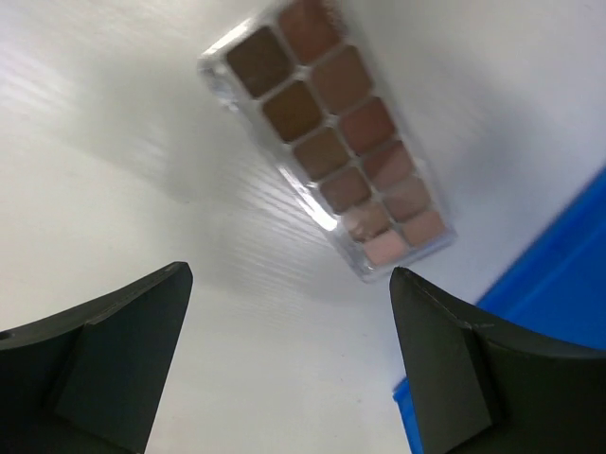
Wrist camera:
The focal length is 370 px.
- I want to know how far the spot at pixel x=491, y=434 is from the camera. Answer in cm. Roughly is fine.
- 7 cm
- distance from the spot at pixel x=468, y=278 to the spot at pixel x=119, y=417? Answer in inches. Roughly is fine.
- 7 in
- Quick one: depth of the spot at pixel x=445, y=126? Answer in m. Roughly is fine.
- 0.15 m
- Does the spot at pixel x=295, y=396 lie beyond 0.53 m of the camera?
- no
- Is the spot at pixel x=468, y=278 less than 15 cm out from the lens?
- no
